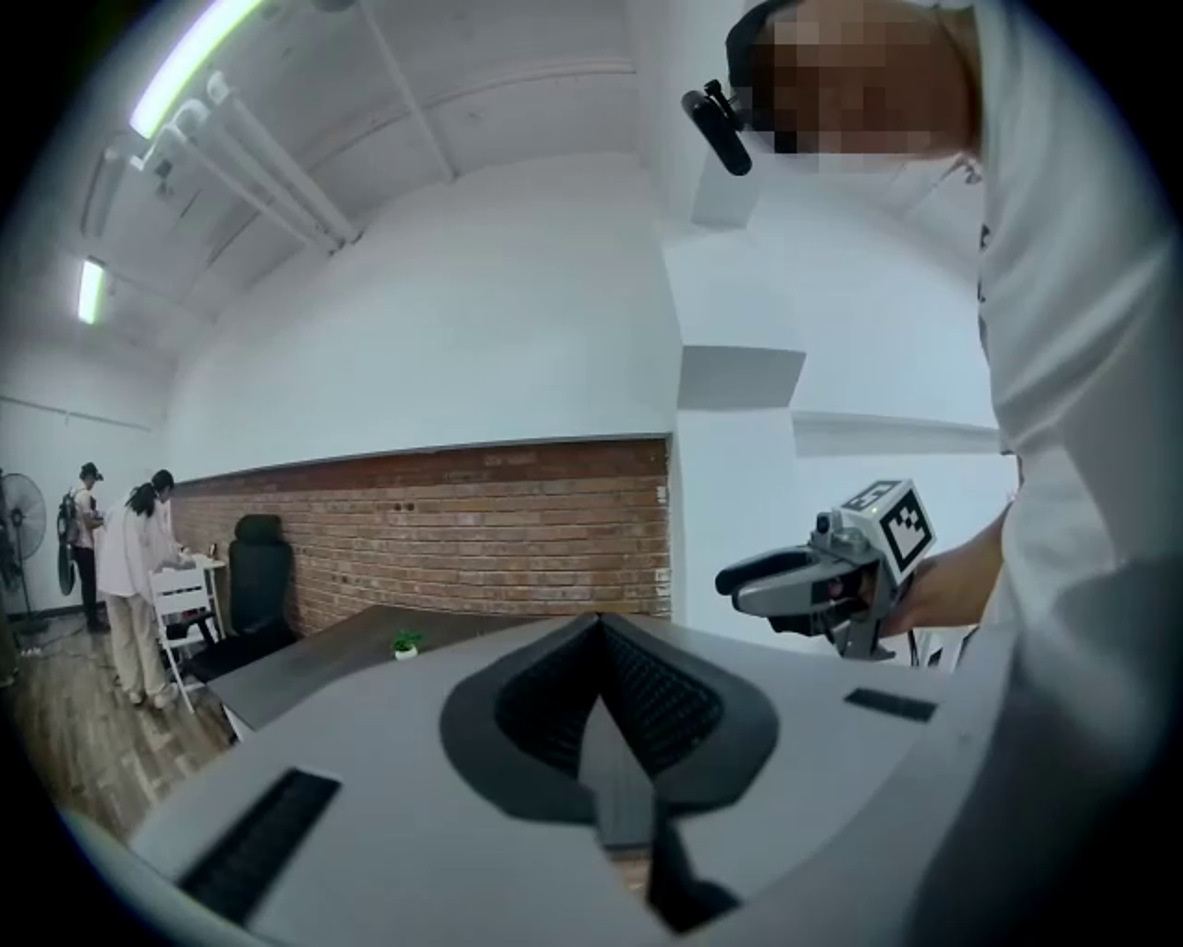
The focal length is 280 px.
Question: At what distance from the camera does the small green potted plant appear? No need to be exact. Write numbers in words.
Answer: Sixty-four centimetres.

